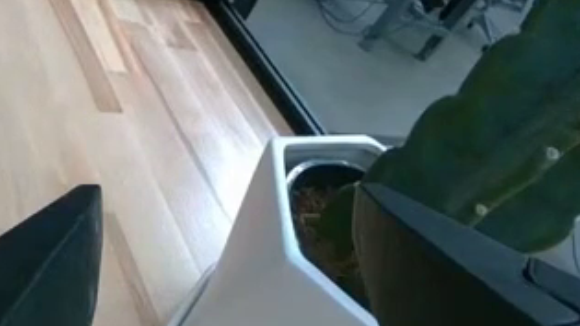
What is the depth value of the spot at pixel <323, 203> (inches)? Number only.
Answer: 11.5
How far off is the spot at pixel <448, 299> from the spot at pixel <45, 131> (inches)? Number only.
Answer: 14.3
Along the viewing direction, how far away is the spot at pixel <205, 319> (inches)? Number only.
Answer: 11.5
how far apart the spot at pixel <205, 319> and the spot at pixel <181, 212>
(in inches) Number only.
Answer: 5.4
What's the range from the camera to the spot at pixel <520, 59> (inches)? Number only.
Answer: 9.0
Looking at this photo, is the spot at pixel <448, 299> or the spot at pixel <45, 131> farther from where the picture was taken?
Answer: spot at pixel <45, 131>
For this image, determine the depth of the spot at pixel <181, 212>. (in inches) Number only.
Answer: 16.4
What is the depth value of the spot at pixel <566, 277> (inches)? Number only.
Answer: 3.1
